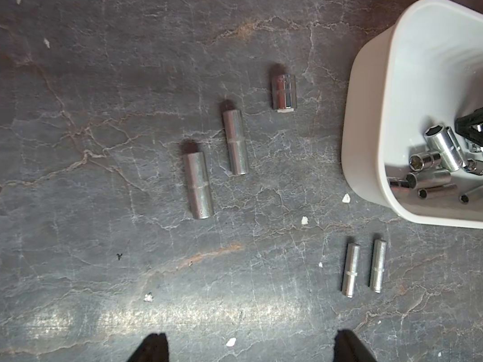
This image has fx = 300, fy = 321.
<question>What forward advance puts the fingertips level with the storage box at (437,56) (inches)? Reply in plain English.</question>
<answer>For the fingertips to be even with the storage box at (437,56), the arm must advance 10.1 inches.</answer>
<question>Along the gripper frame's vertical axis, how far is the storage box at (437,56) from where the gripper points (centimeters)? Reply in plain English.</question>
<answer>In the gripper frame, the vertical correction needed to align with the storage box at (437,56) is 5.1 centimeters up.</answer>
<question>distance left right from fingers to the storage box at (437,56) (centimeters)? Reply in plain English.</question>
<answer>Taken left-right from the claw, the storage box at (437,56) is located 18.8 centimeters right.</answer>
